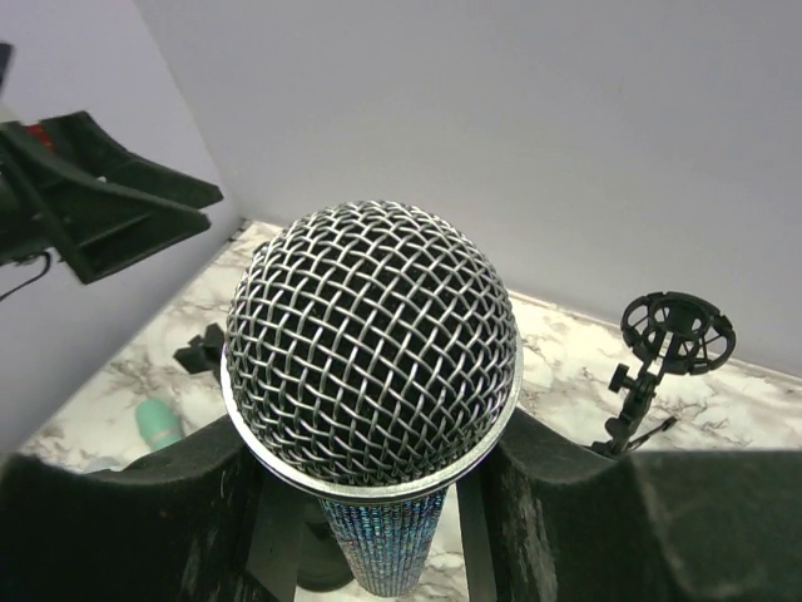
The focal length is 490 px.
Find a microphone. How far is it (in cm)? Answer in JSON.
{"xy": [371, 373], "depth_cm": 7.2}
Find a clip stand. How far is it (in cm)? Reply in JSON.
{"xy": [681, 326], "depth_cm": 44.1}
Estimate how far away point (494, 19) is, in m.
0.487
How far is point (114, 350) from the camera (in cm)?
79.5
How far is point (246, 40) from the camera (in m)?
0.657
